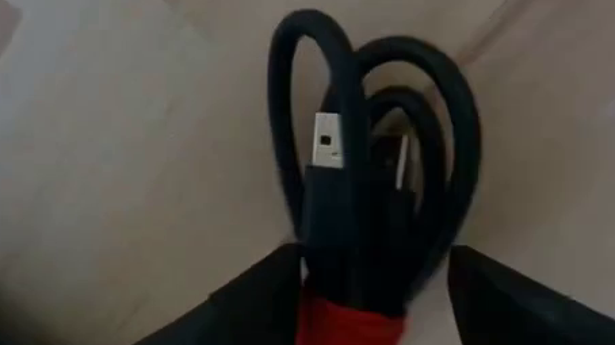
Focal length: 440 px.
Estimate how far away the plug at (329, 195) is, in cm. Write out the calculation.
Actual size ≈ 2.9 cm
Edges: (329, 112), (329, 248)
Apparent size = 248 − 112 = 136 px
Distance from the camera = focal length × actual size ÷ apparent size = 440 × 2.9 ÷ 136 = 9.4 cm
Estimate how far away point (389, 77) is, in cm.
11.1
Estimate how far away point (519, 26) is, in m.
0.11
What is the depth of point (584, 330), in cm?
6.4
